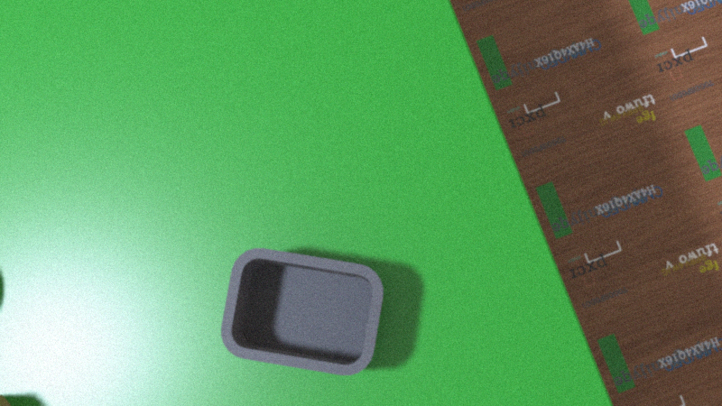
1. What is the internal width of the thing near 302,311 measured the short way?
63 mm
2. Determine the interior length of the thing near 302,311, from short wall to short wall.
93 mm
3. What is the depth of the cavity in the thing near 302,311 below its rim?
59 mm
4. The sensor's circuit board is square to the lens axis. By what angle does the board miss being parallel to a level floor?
7°
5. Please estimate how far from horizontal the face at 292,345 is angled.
0°
